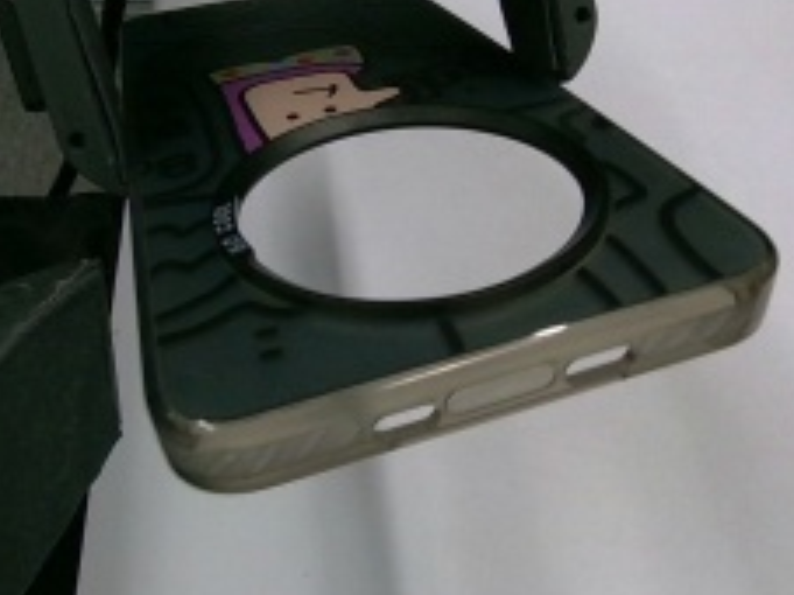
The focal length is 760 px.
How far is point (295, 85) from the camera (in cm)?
14.8
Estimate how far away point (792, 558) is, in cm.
20.4
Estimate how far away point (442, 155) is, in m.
0.284
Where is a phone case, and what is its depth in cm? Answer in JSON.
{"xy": [299, 379], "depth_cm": 8.3}
